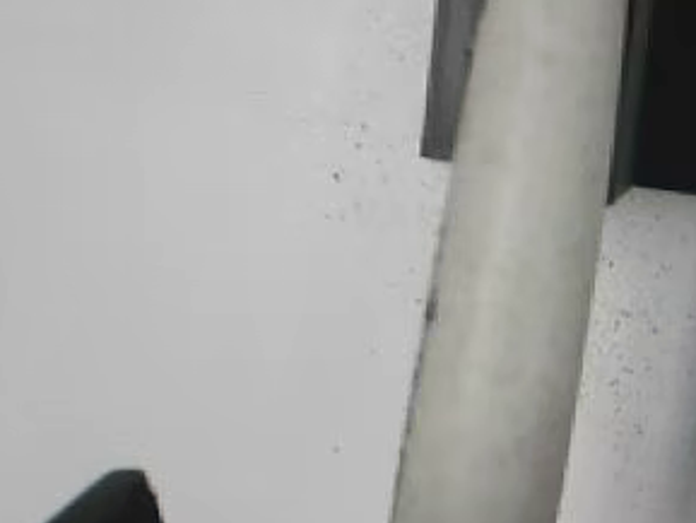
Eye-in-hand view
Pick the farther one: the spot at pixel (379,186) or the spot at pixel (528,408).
the spot at pixel (379,186)
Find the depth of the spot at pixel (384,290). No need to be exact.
11 in
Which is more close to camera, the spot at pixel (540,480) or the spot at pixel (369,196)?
the spot at pixel (540,480)
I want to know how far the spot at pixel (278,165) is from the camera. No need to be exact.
11 in
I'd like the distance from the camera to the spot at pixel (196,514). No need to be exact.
12 in
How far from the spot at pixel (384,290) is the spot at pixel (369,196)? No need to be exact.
1 in
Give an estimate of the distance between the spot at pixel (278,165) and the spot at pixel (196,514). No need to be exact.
4 in
